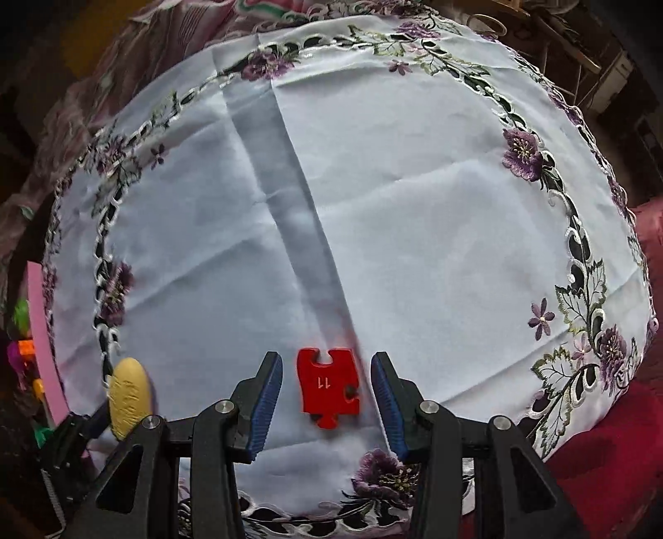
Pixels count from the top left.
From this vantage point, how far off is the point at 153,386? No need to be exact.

Around 6 inches.

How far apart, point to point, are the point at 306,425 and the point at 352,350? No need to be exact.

It's about 2 inches.

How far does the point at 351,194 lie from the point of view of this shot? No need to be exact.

Around 6 inches.

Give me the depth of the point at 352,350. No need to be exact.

Depth: 6 inches.

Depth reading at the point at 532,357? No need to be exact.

Around 5 inches.

